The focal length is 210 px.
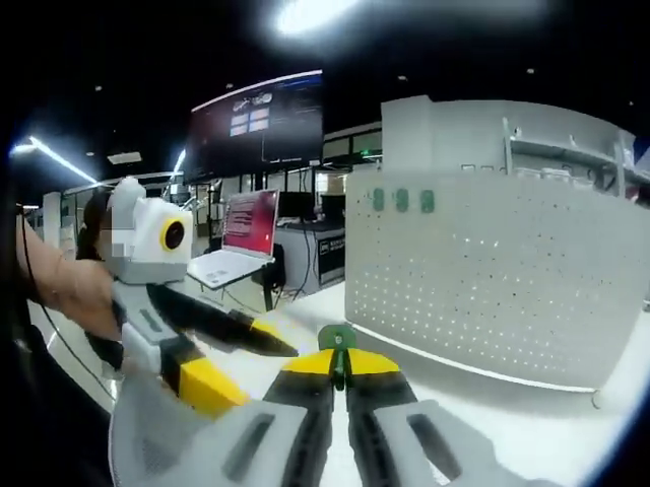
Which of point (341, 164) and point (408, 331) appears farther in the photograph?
point (341, 164)

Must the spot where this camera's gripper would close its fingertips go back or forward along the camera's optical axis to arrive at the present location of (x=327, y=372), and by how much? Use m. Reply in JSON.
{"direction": "back", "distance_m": 0.050}

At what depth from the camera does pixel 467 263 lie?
0.318 metres

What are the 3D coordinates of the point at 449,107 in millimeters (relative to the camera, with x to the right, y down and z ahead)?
(1523, -1941, 2164)

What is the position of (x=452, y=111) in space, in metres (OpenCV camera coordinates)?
(1.551, -1.870, 2.158)

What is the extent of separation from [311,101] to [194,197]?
15.833 feet

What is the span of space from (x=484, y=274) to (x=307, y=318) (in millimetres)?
459

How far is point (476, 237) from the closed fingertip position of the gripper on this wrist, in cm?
28.8

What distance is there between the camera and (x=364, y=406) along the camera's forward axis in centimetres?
5.8

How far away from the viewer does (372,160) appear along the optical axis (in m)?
3.583

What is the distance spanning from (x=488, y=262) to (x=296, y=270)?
2.436m

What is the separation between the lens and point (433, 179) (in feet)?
1.102

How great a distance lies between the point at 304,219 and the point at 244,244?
2332mm

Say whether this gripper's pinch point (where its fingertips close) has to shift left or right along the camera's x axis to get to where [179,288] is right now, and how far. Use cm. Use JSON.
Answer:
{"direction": "left", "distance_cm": 14.9}

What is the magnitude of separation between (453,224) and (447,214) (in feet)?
0.067

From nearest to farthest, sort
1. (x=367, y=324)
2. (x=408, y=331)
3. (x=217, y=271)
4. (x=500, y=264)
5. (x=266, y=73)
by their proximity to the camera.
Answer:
(x=500, y=264) < (x=408, y=331) < (x=367, y=324) < (x=217, y=271) < (x=266, y=73)

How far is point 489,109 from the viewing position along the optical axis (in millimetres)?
1805

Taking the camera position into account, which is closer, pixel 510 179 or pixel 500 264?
pixel 510 179

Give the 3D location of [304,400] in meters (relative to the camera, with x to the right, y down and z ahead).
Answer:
(-0.011, 0.051, 0.058)

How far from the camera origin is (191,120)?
0.642 metres

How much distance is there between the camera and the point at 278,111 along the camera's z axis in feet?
1.905

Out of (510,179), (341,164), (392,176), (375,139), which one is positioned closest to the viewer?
(510,179)

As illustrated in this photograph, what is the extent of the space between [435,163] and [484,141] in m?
0.786

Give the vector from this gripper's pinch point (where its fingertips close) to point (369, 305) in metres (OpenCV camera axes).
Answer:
(0.061, 0.076, 0.354)

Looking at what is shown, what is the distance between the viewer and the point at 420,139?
2445mm

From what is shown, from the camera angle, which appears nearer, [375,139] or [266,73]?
[266,73]

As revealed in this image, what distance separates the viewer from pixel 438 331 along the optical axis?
0.369 m
